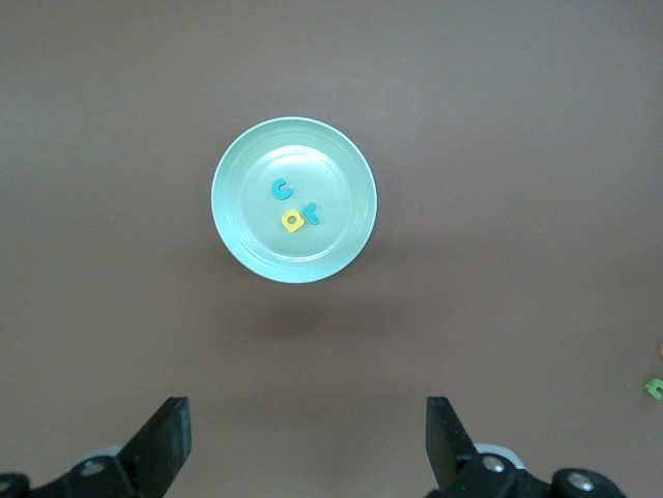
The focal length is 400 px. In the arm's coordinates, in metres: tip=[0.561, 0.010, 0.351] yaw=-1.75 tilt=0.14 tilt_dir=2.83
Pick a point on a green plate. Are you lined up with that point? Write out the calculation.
Green plate: at (295, 196)
Where the gripper would land: (331, 239)
Error right in the image ~ -0.043 m
Error up in the image ~ 0.054 m
Image right, in the arm's axes = (cos(yaw), sin(yaw)) = (cos(-1.75), sin(-1.75)) = (-0.178, -0.984)
Image up, in the arm's axes = (-sin(yaw), cos(yaw)) = (0.984, -0.178)
Move = error right * image right + error up * image up = -0.043 * (-0.178, -0.984) + 0.054 * (0.984, -0.178) = (0.061, 0.033) m
New position = tip + move = (0.561, 0.010) + (0.061, 0.033) = (0.622, 0.043) m
Length of the move = sqrt(0.061**2 + 0.033**2) = 0.069 m
Lined up (within 0.02 m)? 0.069 >= 0.02, so no
